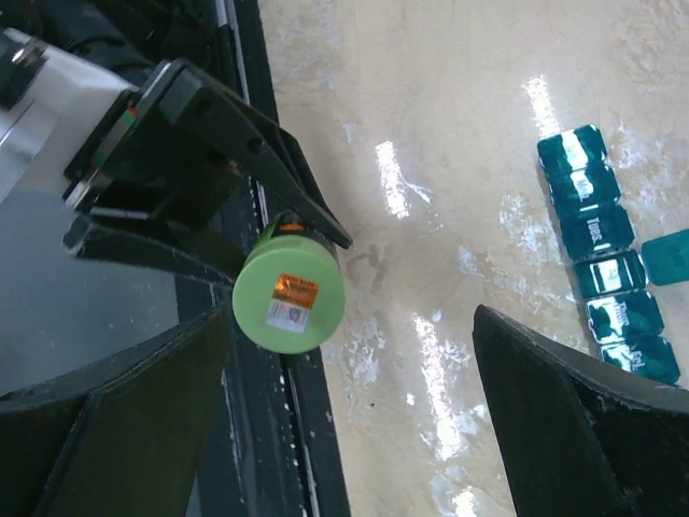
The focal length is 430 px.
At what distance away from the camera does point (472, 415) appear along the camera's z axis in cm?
31.5

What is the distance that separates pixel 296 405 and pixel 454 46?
0.338 m

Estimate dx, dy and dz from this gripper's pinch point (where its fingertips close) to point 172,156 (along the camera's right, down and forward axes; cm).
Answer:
(-8.5, -7.0, 5.3)

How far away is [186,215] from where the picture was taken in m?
0.250

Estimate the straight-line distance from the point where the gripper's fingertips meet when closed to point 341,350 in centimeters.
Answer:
22.2

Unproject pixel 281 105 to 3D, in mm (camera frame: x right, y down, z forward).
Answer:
(-71, -159, 419)

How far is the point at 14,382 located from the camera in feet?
1.738

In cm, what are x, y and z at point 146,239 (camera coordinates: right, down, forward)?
(-10.0, -1.2, 20.5)

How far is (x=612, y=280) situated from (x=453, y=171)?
5.51 inches

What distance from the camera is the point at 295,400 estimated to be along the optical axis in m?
0.379

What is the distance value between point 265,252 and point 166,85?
78mm

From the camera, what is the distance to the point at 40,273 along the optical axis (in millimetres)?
535

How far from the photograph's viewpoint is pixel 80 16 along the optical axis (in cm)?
21.9

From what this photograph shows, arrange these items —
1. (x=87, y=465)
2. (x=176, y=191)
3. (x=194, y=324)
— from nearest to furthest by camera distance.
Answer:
1. (x=87, y=465)
2. (x=194, y=324)
3. (x=176, y=191)

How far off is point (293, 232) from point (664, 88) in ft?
0.905

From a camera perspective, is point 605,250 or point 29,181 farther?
point 605,250

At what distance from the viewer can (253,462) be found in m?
0.381

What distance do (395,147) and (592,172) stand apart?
0.507 feet

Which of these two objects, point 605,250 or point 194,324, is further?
point 605,250

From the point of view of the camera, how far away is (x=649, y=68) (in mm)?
292

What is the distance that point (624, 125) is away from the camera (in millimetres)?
295

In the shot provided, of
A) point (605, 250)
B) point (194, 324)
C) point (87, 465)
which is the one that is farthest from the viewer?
point (605, 250)

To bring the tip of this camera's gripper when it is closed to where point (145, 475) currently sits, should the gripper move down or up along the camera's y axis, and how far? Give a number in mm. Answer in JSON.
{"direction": "down", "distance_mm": 28}

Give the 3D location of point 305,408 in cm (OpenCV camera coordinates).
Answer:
(-4.2, 12.7, 37.4)

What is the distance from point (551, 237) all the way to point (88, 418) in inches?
12.03

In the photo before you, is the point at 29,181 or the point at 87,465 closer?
the point at 87,465

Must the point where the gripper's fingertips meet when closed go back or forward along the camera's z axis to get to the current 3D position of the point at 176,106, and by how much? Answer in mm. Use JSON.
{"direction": "forward", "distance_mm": 20}
